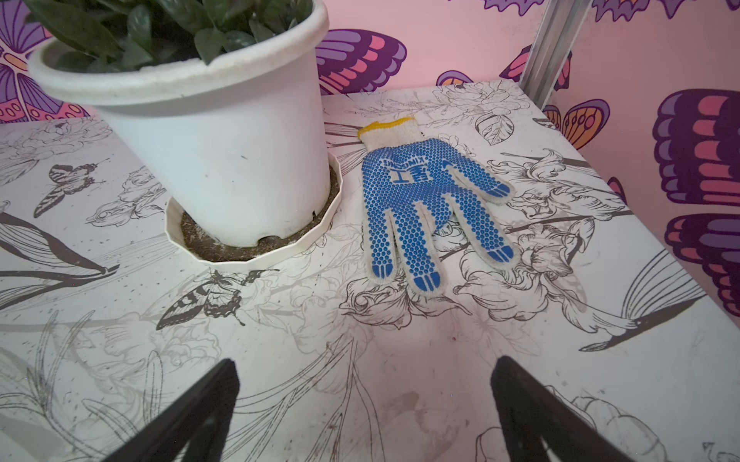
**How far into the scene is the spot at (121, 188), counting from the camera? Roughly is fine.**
29 cm.

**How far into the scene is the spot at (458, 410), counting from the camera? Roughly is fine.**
15 cm.

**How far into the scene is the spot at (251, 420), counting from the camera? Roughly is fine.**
15 cm.

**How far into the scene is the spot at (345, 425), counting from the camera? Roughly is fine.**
15 cm.

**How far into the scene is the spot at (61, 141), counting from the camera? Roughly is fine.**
36 cm.

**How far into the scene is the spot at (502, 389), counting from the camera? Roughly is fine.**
9 cm.

